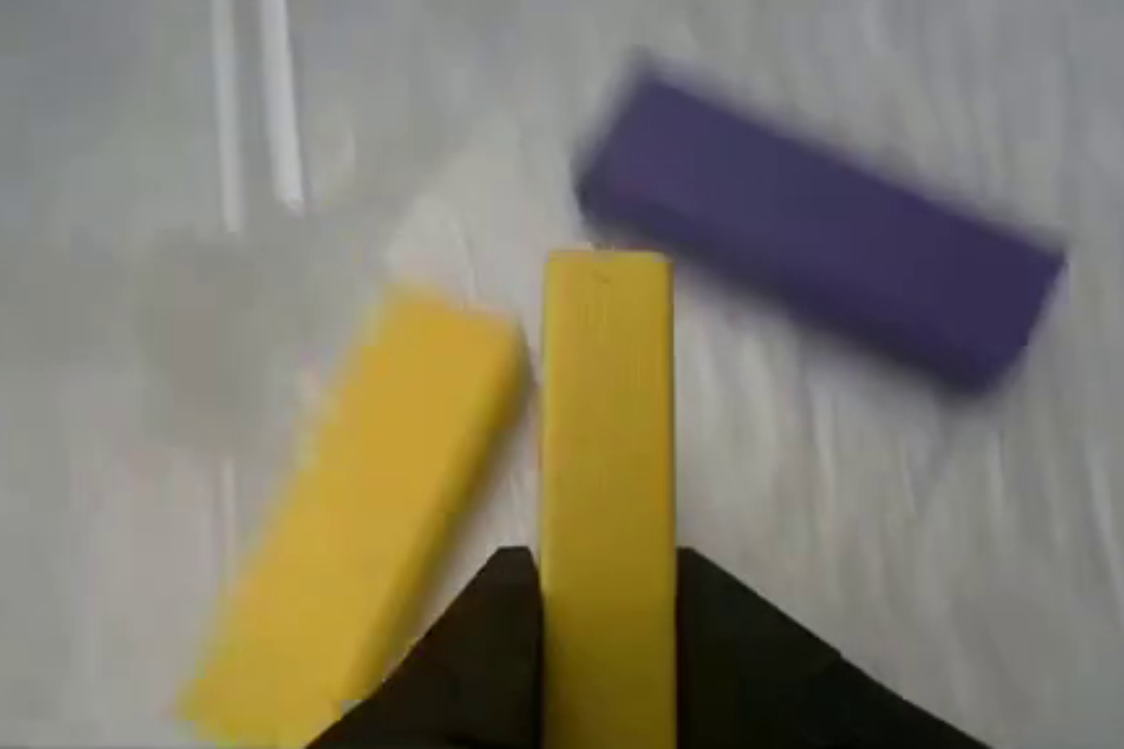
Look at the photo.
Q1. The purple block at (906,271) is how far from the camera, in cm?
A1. 13.0cm

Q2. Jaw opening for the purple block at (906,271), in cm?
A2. 2.5cm

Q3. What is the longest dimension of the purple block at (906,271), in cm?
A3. 7.3cm

